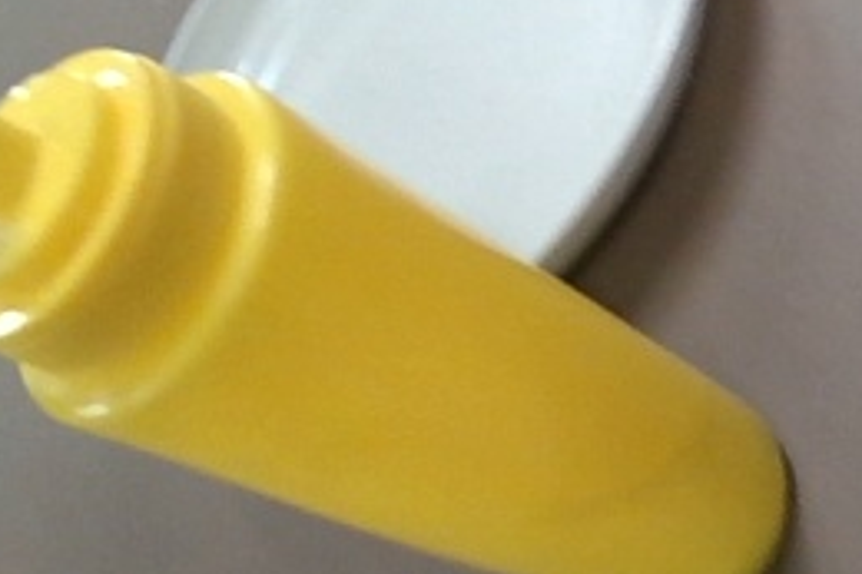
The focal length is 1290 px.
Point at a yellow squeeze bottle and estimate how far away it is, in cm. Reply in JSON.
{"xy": [203, 283], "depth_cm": 14.2}
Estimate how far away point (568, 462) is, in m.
0.191
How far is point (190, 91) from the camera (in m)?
0.151
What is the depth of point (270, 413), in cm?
15.4
